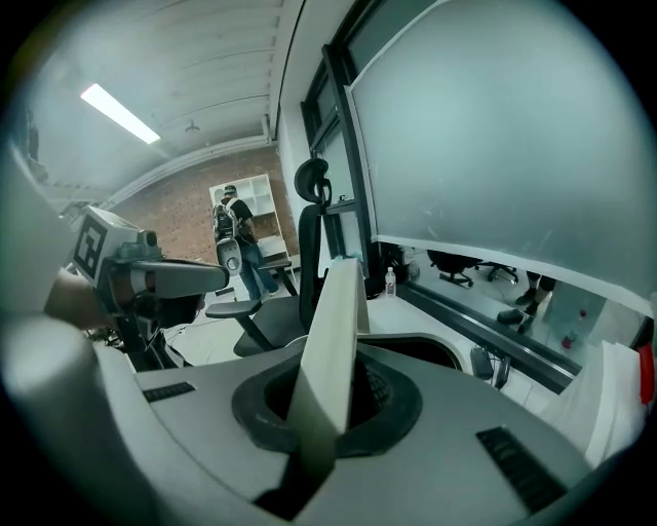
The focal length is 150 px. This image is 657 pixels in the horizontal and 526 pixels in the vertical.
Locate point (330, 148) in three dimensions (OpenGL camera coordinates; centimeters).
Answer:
(-1.1, 123.8, -141.7)

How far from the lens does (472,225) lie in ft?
1.707

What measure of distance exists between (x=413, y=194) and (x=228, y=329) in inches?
89.33

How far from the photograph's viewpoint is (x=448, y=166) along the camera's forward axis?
1.732 feet

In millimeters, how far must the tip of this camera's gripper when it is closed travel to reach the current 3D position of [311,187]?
576

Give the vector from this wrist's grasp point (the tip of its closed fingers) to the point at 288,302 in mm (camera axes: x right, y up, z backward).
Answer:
(-280, -198, -920)

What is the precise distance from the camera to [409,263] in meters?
1.119

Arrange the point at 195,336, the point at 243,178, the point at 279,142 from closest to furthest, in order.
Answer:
the point at 195,336
the point at 279,142
the point at 243,178

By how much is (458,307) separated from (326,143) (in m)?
1.886

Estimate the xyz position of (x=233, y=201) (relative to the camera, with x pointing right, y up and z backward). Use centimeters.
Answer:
(-128.5, 84.3, -177.5)

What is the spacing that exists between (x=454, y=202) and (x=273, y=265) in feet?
3.618

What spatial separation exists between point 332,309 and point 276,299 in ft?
3.573

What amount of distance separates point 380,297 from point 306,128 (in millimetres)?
2156

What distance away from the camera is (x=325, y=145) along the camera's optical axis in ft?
4.820

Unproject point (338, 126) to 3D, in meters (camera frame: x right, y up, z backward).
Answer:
(0.065, 1.271, -1.146)

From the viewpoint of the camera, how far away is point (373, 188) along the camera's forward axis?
107.1 centimetres

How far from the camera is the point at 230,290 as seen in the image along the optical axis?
8.806 feet

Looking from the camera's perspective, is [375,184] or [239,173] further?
[239,173]

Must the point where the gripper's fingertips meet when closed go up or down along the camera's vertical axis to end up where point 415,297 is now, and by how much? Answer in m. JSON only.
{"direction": "down", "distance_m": 0.154}

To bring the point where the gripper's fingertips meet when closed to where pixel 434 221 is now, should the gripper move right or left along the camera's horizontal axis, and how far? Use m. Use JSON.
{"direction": "right", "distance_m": 0.541}

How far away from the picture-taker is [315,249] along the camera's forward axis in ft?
1.840

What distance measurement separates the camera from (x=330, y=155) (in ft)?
4.821

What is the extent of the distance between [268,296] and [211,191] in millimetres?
2002

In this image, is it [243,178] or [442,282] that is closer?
[442,282]

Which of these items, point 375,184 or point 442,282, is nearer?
point 442,282

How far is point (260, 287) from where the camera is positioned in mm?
2313

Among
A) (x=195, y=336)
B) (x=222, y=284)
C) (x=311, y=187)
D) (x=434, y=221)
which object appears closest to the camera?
(x=222, y=284)
